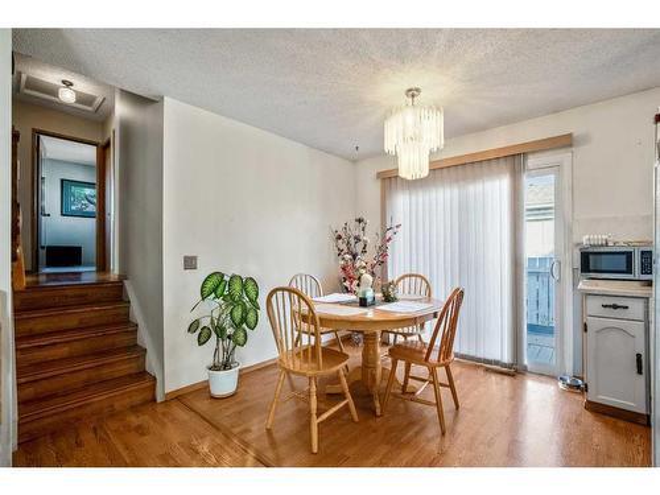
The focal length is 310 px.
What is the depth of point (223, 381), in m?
2.45
